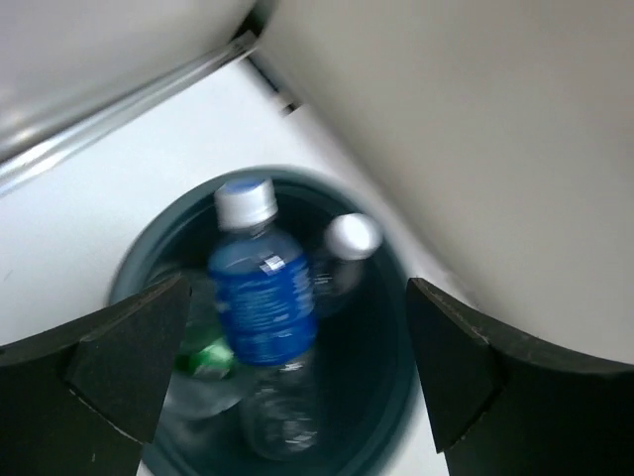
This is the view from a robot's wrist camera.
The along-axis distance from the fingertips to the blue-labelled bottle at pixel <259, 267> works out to 6.2 cm.
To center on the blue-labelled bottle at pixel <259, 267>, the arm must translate left.
